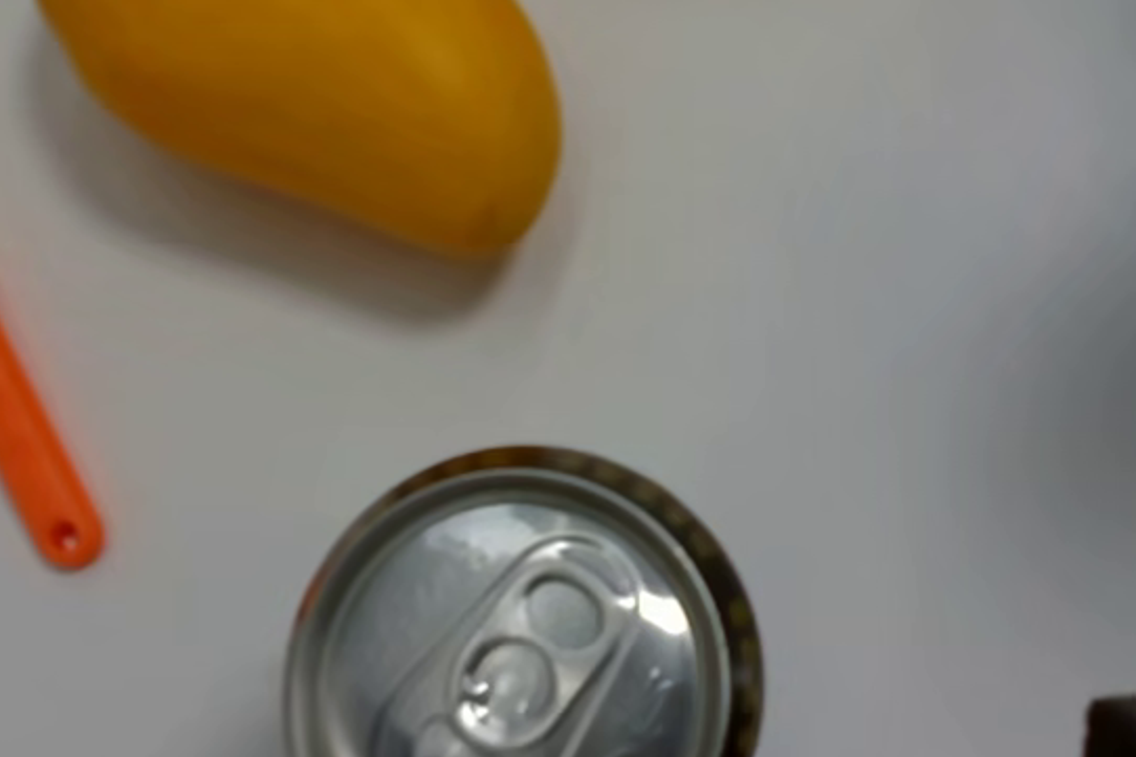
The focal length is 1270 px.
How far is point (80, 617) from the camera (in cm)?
27.0
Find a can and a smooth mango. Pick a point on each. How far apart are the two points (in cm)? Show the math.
Can: at (522, 686), depth ~ 15.5 cm
Smooth mango: at (382, 99), depth ~ 23.6 cm
Offset in the image plane ~ 9.9 cm
Depth offset = 23.6 - 15.5 = 8.1 cm
Total distance = sqrt(offset in the image plane**2 + depth offset**2) = sqrt(9.9**2 + 8.1**2) = 12.8 cm
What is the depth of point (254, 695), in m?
0.27
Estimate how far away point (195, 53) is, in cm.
23.8
